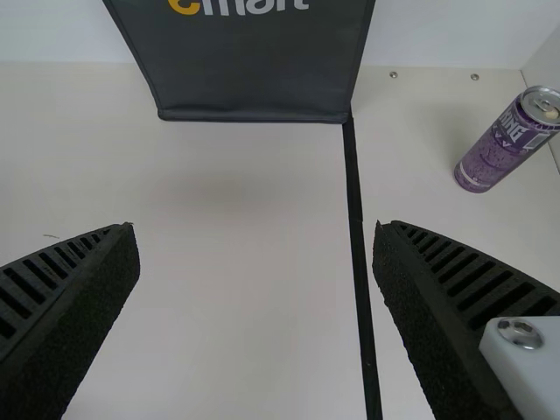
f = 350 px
deeper of point (49, 100) and the purple can at (507, 141) = point (49, 100)
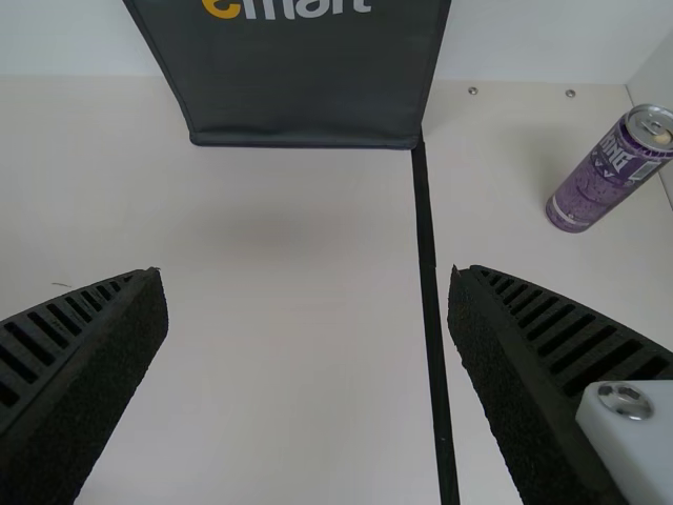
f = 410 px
deeper of the purple can at (610, 169) and point (171, 273) = point (171, 273)
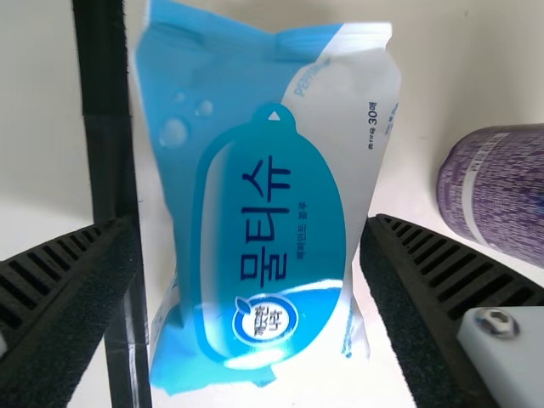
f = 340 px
deeper of the purple container at (501, 191) and the wet wipes pack at (268, 195) = purple container
